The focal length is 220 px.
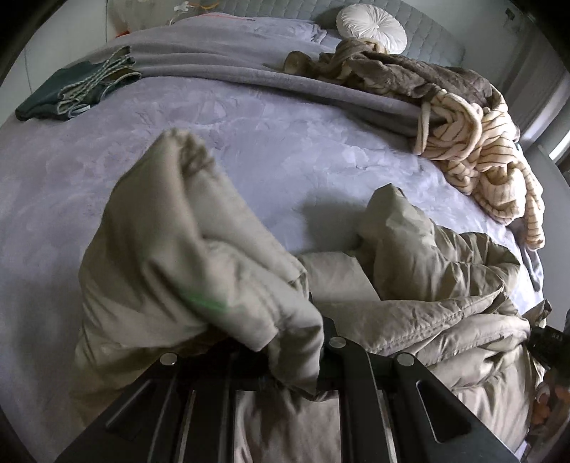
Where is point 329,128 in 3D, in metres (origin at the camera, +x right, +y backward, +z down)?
(0.066, -0.297, -0.177)

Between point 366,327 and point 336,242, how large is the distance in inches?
4.04

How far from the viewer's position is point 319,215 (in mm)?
206

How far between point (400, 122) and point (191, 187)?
0.413 meters

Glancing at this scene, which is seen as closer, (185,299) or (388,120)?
(185,299)

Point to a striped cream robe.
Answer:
(480,150)

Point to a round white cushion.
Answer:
(370,26)

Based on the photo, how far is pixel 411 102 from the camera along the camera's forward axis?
273mm

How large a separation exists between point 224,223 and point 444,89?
42.4cm

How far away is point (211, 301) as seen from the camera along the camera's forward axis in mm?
66

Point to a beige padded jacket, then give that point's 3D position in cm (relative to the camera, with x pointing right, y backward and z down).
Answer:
[427,285], at (10.4, -13.6, 2.9)

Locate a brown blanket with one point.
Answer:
[409, 74]

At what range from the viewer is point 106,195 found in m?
0.157

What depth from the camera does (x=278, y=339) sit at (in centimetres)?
7.5

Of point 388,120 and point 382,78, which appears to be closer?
point 382,78

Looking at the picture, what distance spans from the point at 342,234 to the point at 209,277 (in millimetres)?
158

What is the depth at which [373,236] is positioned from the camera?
168 mm

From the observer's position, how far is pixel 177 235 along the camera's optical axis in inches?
2.61

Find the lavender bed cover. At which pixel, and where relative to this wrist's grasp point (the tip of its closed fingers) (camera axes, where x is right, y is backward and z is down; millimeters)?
[267,142], offset (-22, -110, -156)

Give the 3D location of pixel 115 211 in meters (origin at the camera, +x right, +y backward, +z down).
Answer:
(-0.068, -0.068, -0.014)

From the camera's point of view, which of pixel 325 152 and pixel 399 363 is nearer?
pixel 399 363

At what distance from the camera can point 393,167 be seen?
0.295 metres

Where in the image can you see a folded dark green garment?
(67, 93)
